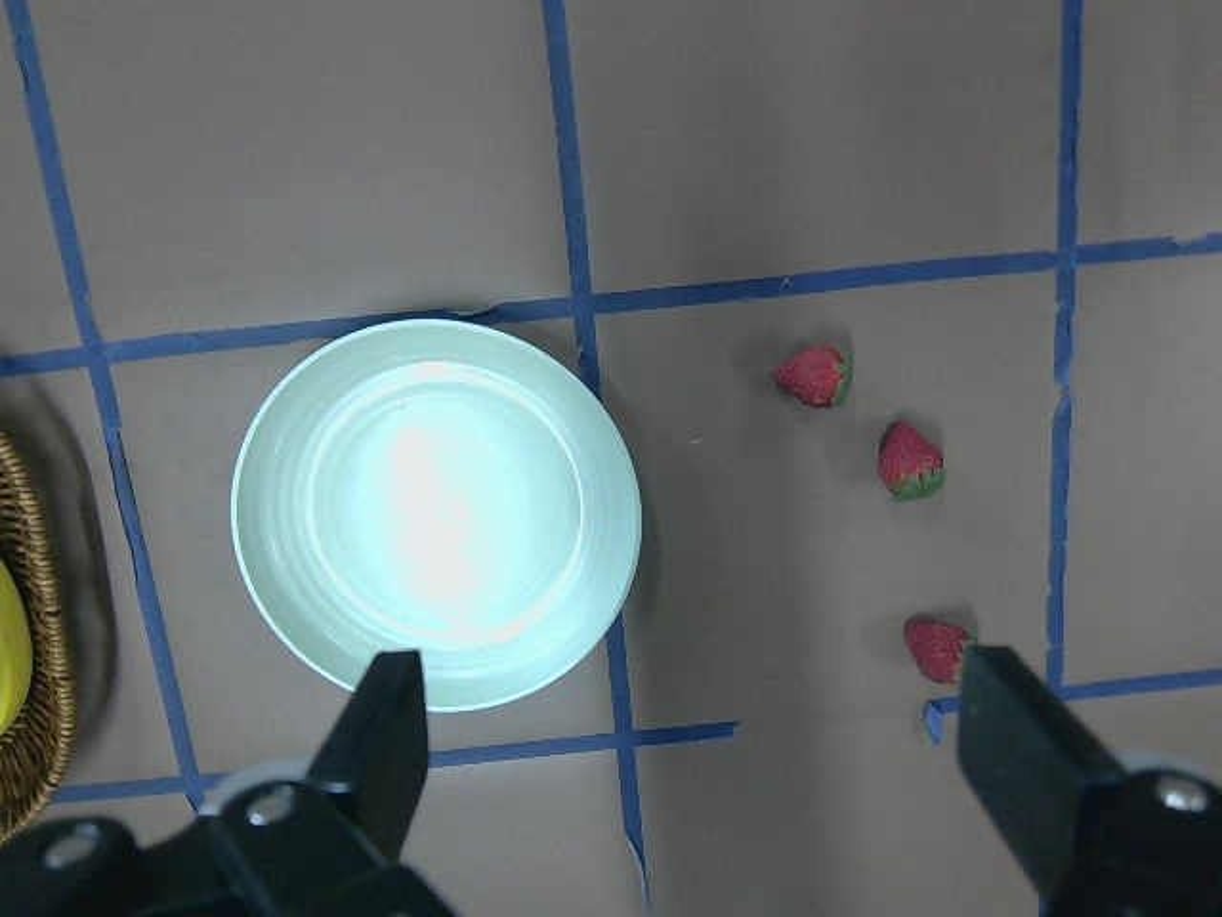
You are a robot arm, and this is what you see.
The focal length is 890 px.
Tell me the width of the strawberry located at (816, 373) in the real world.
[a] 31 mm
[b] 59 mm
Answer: a
